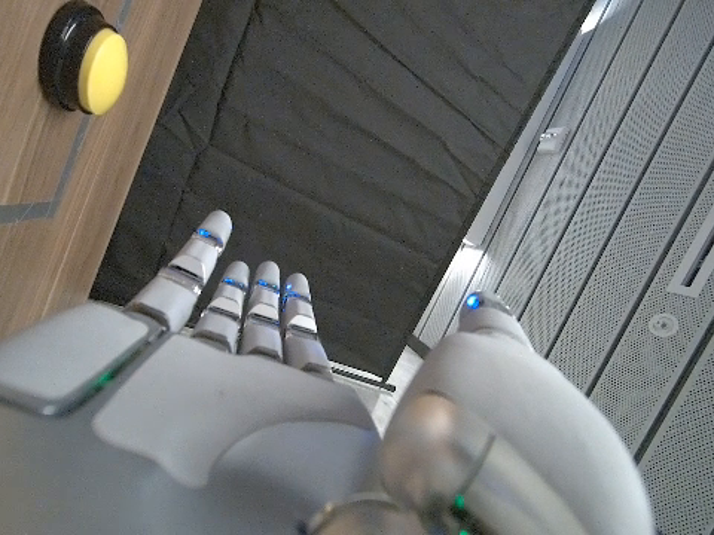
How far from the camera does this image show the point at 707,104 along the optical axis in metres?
1.367

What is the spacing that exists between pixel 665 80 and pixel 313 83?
1619mm

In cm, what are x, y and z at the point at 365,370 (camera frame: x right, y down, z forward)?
(2.2, 31.6, 108.7)

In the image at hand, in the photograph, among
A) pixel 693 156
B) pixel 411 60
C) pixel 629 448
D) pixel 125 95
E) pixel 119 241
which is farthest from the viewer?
pixel 693 156

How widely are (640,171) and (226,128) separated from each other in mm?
1624

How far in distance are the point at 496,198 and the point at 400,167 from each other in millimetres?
1392

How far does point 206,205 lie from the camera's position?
2.386 ft

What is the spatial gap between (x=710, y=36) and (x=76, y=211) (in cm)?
218.1

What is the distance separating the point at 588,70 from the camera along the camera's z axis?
6.232ft

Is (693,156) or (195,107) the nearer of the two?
(195,107)

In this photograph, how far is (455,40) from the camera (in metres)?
0.886

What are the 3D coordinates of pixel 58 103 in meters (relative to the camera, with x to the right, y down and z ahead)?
(-0.263, -0.134, 0.269)

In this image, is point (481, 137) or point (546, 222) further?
point (546, 222)

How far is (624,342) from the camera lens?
1.276m

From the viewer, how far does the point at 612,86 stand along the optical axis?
1.735 meters

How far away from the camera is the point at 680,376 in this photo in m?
1.115

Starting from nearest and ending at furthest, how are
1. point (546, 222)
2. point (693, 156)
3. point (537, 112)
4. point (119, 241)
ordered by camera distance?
point (119, 241)
point (693, 156)
point (546, 222)
point (537, 112)

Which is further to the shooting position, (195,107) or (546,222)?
(546,222)

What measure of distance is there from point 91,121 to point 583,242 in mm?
1756

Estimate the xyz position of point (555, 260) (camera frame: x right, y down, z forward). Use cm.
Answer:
(91.0, -2.6, 162.5)

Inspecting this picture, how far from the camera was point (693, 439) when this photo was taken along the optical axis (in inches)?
40.89

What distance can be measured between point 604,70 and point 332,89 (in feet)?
5.675

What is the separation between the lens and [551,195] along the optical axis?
5.875 ft
